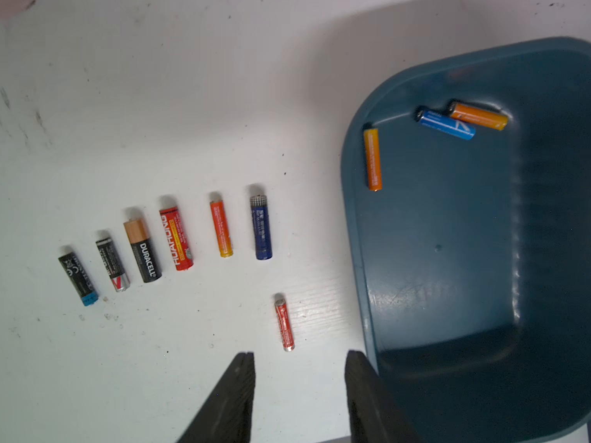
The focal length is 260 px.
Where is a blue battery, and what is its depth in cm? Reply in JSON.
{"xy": [447, 125], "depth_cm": 19.0}
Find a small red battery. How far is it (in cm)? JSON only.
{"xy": [284, 323], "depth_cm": 22.2}
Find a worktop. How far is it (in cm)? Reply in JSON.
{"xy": [136, 370], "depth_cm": 23.6}
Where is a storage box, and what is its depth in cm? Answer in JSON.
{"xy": [499, 269], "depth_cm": 22.3}
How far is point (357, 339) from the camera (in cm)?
23.7
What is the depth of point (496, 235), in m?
0.22
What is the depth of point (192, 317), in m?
0.23
